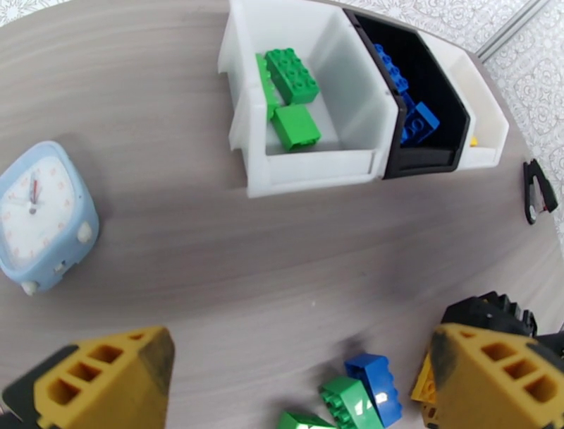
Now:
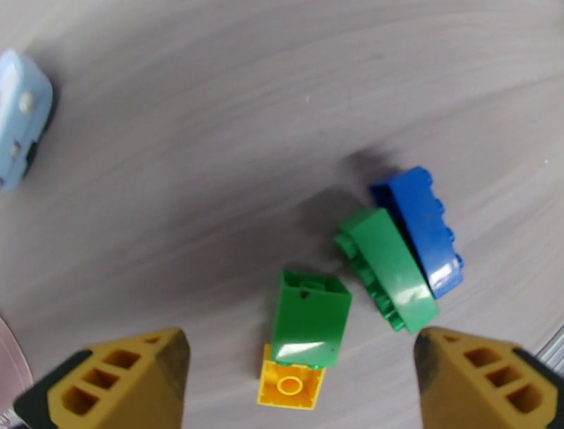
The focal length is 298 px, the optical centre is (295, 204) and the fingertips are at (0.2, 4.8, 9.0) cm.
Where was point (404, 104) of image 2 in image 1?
[374, 308]
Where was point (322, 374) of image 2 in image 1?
out of view
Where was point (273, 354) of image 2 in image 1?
out of view
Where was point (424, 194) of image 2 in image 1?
[382, 369]
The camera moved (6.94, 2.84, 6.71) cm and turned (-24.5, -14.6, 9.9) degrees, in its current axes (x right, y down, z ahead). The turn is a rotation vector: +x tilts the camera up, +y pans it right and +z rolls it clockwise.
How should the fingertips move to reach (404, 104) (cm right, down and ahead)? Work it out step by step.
In image 1: (374, 308)
Lens distortion: small
With the camera's turn undone = (374, 308) rotated by (24.5, 14.6, -9.9) degrees = (465, 158)
Disparity in x = 465 − 404 = 61 px
Pixels from centre = 465 − 295 = 170 px
Depth = (focal length × move right − pixels from centre × move ahead) / disparity = (298 × 6.94 − 170 × 6.71) / 61 = (2068.12 − 1140.7) / 61 = 927.42 / 61 = 15.2 cm
Right of the camera ≈ 6.2 cm
Down from the camera ≈ -5.6 cm
From the fingertips = (right, down, depth) − fingertips = (6.2, -5.6, 15.2) − (0.2, 4.8, 9.0) = (6.0, -10.4, 6.2) cm
Would closing now pinch that exact spot? no
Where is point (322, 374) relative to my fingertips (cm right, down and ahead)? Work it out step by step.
In image 1: out of view, so can't triangulate
Depth ≈ 13.0 cm
Right of the camera ≈ 1.4 cm
Down from the camera ≈ 8.5 cm
From the fingertips = (right, down, depth) − fingertips = (1.4, 8.5, 13.0) − (0.2, 4.8, 9.0) = (1.2, 3.7, 4.0) cm
Would closing now pinch that exact spot? no
